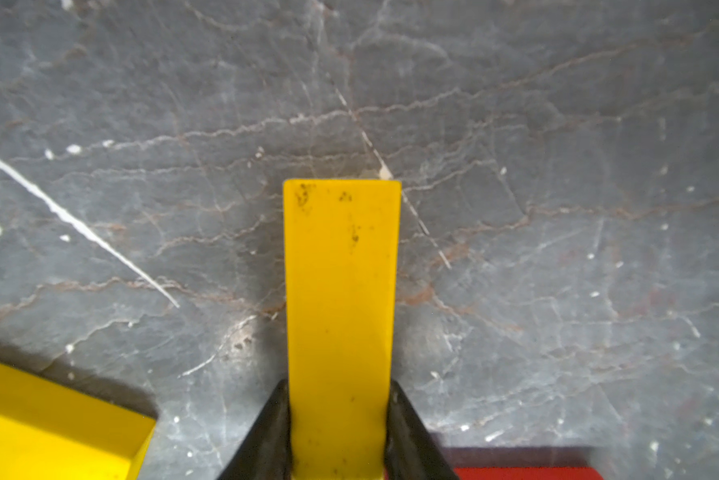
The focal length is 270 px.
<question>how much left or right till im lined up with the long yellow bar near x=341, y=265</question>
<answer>Left by 2 mm</answer>
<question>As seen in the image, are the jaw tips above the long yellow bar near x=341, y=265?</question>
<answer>No</answer>
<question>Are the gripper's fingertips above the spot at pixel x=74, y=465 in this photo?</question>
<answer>Yes</answer>
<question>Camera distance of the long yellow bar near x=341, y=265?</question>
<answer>69 mm</answer>
